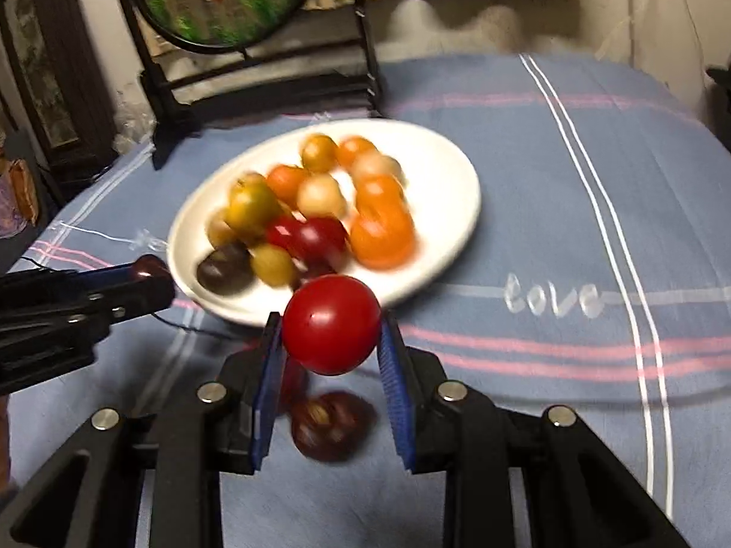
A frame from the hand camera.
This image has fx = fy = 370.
- Let's figure out how wide the red tomato at (331, 322) is.
- Just about 2.9 cm.
- how far apart the red tomato at (331, 322) and the plate at (450, 162)
- I get 23.1 cm.
- Which sits further from the lens, the red tomato at (331, 322) or the plate at (450, 162)?
- The plate is more distant.
